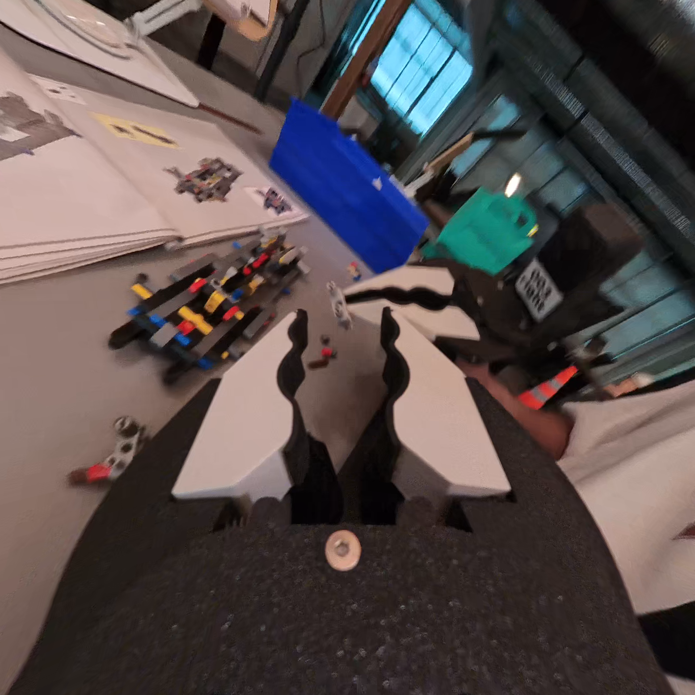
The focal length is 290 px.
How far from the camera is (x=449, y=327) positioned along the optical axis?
7.81 inches

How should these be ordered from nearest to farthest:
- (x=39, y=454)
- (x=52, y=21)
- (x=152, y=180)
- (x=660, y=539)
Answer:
1. (x=39, y=454)
2. (x=660, y=539)
3. (x=152, y=180)
4. (x=52, y=21)

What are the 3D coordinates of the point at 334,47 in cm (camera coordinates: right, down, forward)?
(-20.3, -473.4, 459.7)

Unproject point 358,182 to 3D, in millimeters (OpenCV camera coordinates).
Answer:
(17, -259, 456)

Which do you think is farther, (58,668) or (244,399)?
(244,399)

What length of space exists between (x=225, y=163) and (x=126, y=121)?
0.112 meters

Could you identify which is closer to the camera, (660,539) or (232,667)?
(232,667)

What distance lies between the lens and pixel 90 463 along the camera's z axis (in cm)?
13.2

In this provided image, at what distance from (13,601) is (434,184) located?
4.066m

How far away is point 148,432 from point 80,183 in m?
0.182

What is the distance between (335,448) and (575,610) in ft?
0.632

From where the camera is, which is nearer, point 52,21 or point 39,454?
point 39,454

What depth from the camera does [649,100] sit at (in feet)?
10.999

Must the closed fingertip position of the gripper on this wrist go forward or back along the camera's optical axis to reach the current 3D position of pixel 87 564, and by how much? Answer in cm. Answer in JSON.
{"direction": "back", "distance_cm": 10.2}

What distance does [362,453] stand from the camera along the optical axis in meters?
0.227

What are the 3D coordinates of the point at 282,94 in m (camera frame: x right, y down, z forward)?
(-0.974, -3.791, 4.372)

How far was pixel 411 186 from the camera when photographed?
1.491 metres

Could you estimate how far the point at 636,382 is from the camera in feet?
10.524

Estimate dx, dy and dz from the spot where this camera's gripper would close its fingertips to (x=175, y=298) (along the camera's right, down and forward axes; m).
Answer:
(-0.118, -0.019, 0.047)

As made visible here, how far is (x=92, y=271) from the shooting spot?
0.185 metres

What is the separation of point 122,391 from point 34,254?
0.303ft

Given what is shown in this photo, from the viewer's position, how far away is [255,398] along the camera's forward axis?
86 millimetres

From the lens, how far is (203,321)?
8.07 inches

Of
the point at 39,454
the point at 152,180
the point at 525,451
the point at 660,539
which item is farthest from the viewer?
the point at 152,180

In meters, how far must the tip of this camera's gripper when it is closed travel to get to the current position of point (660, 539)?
0.262

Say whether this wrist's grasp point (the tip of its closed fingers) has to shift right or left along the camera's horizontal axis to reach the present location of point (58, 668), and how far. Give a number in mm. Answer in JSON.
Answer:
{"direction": "left", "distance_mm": 41}

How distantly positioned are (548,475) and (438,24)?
7214mm
